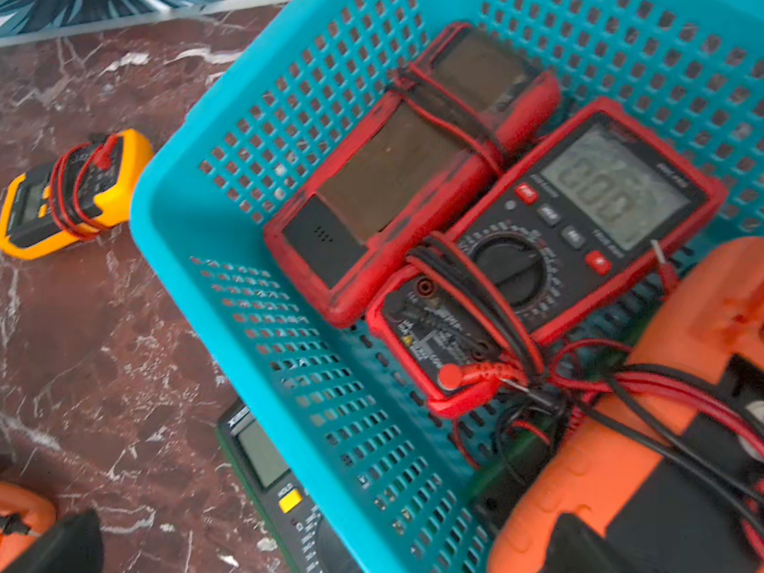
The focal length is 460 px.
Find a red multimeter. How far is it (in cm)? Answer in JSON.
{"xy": [403, 177], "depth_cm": 27.9}
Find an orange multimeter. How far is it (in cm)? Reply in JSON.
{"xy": [760, 325], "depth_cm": 17.1}
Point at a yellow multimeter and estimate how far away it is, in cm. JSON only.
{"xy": [100, 168], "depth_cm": 35.4}
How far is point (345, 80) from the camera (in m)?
0.294
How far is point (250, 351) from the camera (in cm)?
21.9
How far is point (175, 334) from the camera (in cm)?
35.3
